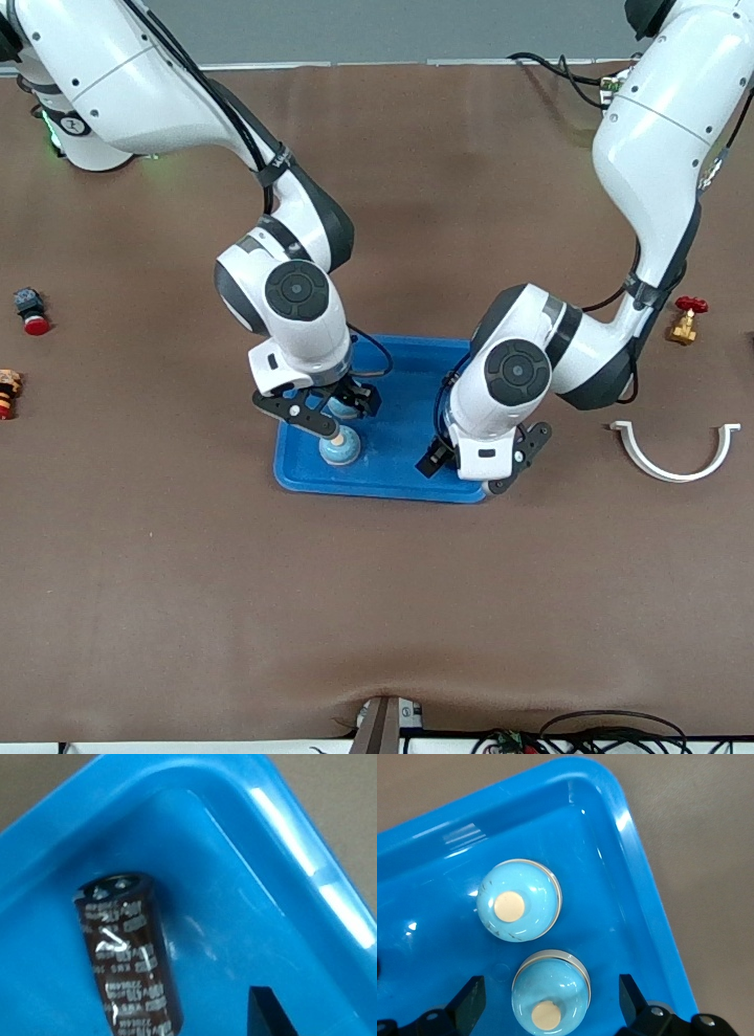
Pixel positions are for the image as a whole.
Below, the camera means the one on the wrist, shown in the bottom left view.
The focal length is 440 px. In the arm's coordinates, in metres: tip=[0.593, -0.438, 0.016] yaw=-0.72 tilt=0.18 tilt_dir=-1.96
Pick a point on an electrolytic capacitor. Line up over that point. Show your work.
Electrolytic capacitor: at (129, 958)
Spot straight below the gripper: (119, 1009)
Offset right in the picture: about 0.004 m
Offset up in the picture: about 0.025 m
Picture right, in the arm's axes = (cos(yaw), sin(yaw)) = (cos(-0.72), sin(-0.72)) = (0.752, -0.659)
Picture up, in the arm's axes = (-sin(yaw), cos(yaw)) = (0.659, 0.752)
Move = offset right * picture right + offset up * picture up = 0.004 * (0.752, -0.659) + 0.025 * (0.659, 0.752) = (0.019, 0.016) m
Target = tip + move = (0.593, -0.438) + (0.019, 0.016) = (0.612, -0.422) m
Length of the move = sqrt(0.019^2 + 0.016^2) = 0.025 m
Lined up before the move (within 0.02 m)? 0.025 >= 0.02, so no
